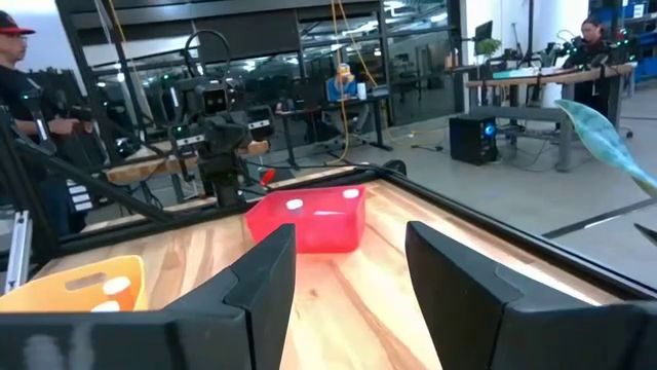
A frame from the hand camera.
<question>Please report the distance between the fingertips and the red bin near column 307, row 218. Answer in metres.</question>
<answer>0.395 meters</answer>
